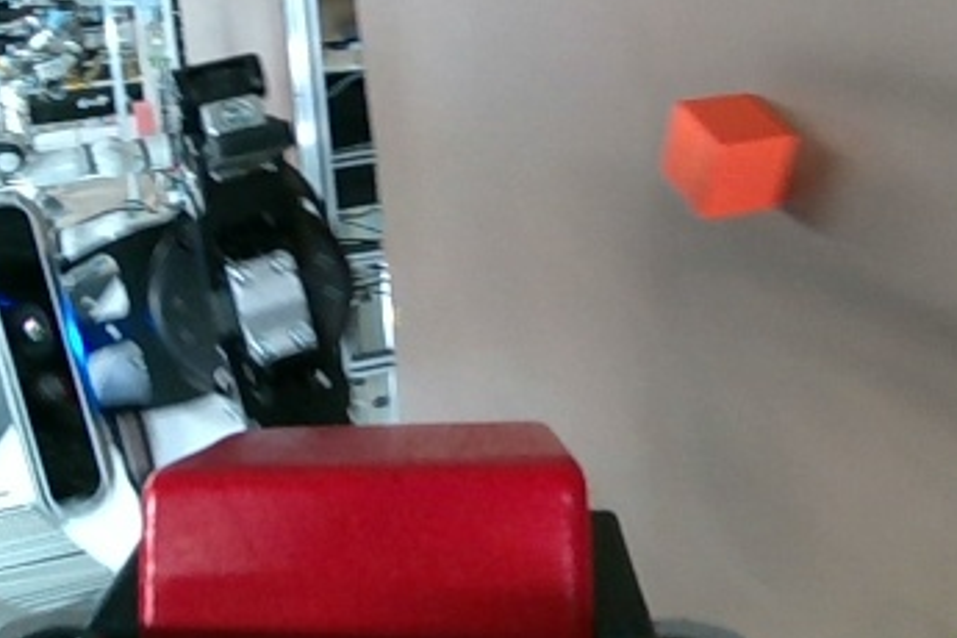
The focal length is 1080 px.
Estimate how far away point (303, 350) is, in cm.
34.3
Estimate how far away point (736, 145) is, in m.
0.57
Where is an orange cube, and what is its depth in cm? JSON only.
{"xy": [730, 156], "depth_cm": 57.2}
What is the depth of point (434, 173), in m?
1.25
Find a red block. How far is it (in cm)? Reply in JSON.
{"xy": [367, 611], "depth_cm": 12.2}
